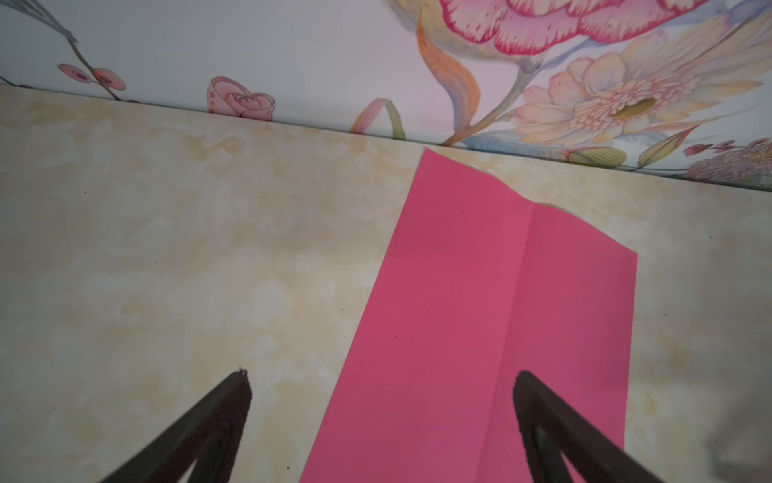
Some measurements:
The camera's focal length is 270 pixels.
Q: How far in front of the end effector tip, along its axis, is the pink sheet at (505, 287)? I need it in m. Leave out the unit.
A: 0.106
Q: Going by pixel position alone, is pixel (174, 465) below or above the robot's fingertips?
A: below
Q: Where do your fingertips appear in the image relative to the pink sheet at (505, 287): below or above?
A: below
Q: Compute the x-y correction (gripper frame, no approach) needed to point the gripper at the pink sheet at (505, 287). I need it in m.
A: 0.094 right, then 0.039 down
